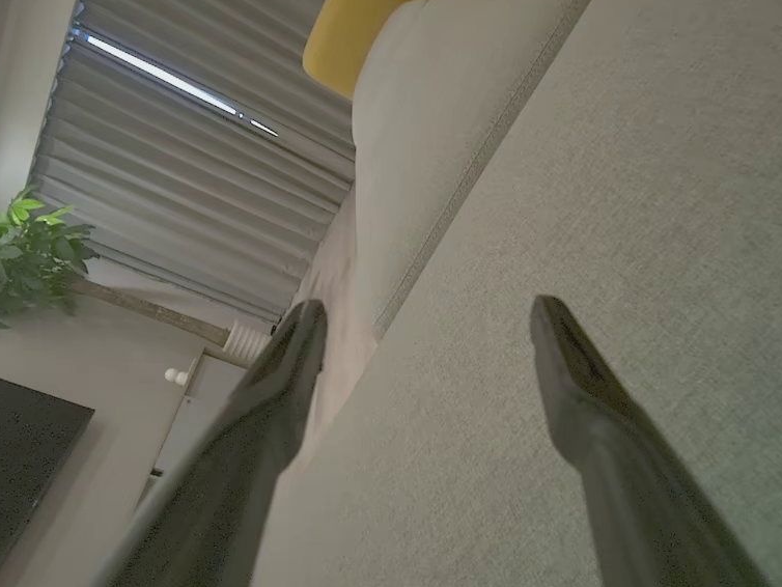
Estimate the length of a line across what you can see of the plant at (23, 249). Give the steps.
Actual span ≈ 66.3 cm
Endpoints: (12, 200), (37, 307)
Span in pixels = sqrt((37 - 12)^2 + (307 - 200)^2) = 110 px
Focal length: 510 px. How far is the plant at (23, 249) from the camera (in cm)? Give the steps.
Distance from the camera = focal length * actual span / span in pixels = 510 * 66.3 / 110 = 307.4 cm
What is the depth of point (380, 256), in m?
0.715
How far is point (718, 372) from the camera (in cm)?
16.0
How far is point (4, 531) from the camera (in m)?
2.032
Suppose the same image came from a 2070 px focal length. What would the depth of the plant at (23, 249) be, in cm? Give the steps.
Distance from the camera = focal length * actual span / span in pixels = 2070 * 66.3 / 110 = 1247.6 cm
